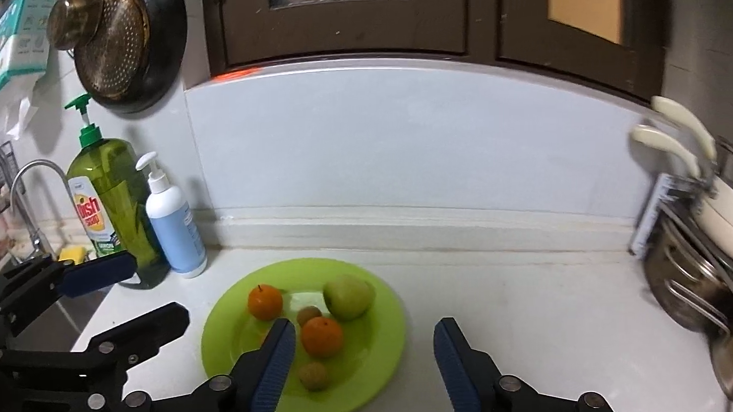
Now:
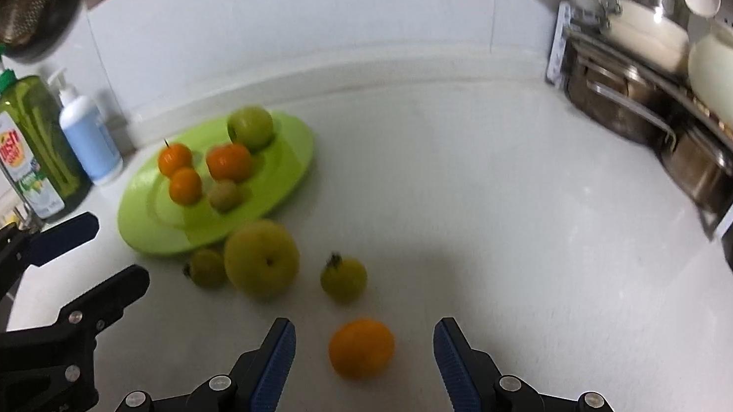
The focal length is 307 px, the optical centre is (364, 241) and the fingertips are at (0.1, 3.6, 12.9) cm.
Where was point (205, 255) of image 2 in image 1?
out of view
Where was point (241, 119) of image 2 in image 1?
[338, 290]
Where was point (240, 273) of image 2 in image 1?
out of view
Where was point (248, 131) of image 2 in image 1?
[343, 304]
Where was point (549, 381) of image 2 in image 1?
out of view
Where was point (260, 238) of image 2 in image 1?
out of view
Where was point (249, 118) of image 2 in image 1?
[346, 292]
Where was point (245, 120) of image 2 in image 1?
[341, 293]
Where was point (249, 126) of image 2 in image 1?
[345, 299]
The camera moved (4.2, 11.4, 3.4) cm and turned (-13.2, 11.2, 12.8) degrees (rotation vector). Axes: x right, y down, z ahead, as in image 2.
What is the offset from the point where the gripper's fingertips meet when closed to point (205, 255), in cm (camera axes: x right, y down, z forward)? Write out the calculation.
Same point in image 1: out of view, so can't triangulate
Depth by eye: about 19.4 cm
Right of the camera: about -11.1 cm
Down from the camera: about 0.9 cm
From the fingertips = (right, down, depth) - fingertips = (-11.1, 0.9, 19.4) - (0.1, 3.6, 12.9) = (-11.2, -2.7, 6.5) cm
Is that point where the fingertips would close? no
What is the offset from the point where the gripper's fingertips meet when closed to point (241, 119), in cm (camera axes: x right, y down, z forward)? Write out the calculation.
Same point in image 1: (338, 290)
Lens distortion: too large to triangulate
Depth by eye: about 27.4 cm
Right of the camera: about -12.3 cm
Down from the camera: about -12.4 cm
From the fingertips = (right, down, depth) - fingertips = (-12.3, -12.4, 27.4) - (0.1, 3.6, 12.9) = (-12.4, -16.0, 14.5) cm
Is that point where the fingertips would close? no
